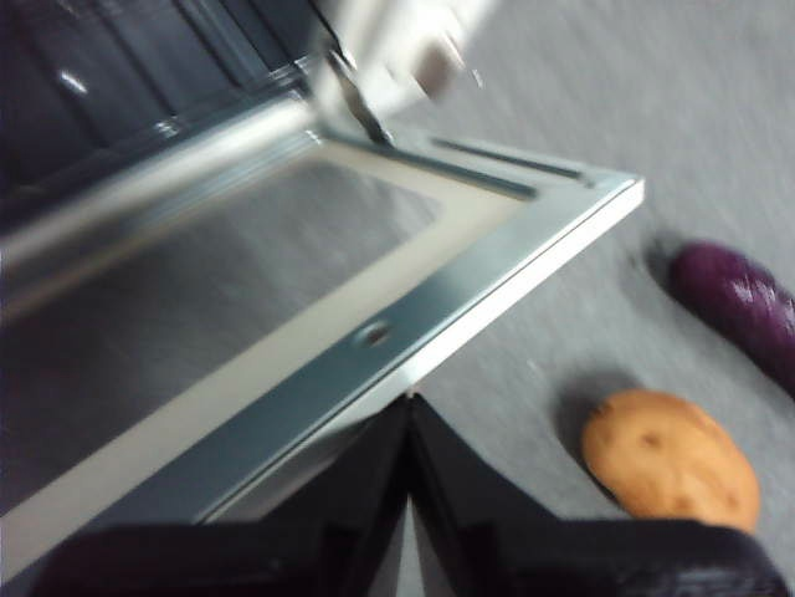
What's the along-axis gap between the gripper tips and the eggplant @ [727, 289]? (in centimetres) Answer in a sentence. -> The along-axis distance from the fingertips to the eggplant @ [727, 289] works out to 22.1cm.
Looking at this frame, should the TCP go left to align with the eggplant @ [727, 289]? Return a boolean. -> false
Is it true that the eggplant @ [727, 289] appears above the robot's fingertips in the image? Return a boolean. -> True.
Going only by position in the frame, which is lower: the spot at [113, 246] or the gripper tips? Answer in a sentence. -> In the frame, the gripper tips appear lower than the spot at [113, 246].
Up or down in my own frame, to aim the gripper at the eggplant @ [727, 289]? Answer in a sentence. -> In the end effector's frame, pointing straight at the eggplant @ [727, 289] requires the gripper to move down.
